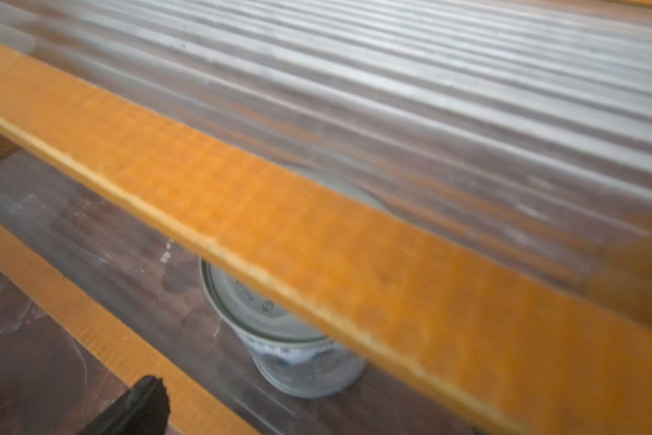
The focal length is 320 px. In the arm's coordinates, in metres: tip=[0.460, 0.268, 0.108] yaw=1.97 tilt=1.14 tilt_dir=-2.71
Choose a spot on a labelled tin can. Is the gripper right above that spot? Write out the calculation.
Labelled tin can: pixel (295, 347)
Going straight down, the gripper lands at: (318, 388)
Gap right in the image ≈ -0.008 m
Gap up in the image ≈ 0.012 m
Image right, in the arm's axes = (cos(yaw), sin(yaw)) = (cos(1.97), sin(1.97)) = (-0.389, 0.921)
Image up, in the arm's axes = (-sin(yaw), cos(yaw)) = (-0.921, -0.389)
Move = gap right × image right + gap up × image up = -0.008 × (-0.389, 0.921) + 0.012 × (-0.921, -0.389) = (-0.008, -0.012) m
New position = tip + move = (0.460, 0.268) + (-0.008, -0.012) = (0.452, 0.256) m
Distance to move = √((-0.008)² + (-0.012)²) = 0.014 m
Lined up (within 0.02 m)? 0.014 < 0.02, so yes
